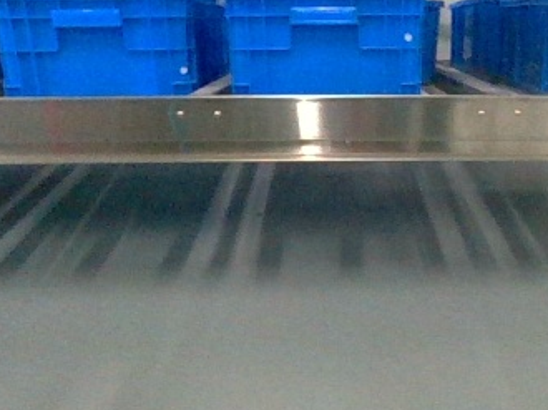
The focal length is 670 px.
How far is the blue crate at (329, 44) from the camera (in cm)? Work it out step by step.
Physical span ≈ 29.4 cm
Edges: (231, 44), (422, 44)
Apparent span = 422 - 231 = 191 px
Depth = focal length · physical span / apparent span = 670 · 29.4 / 191 = 103.1 cm
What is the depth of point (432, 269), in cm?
131.3
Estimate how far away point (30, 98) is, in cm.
101.2
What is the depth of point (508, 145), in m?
1.051
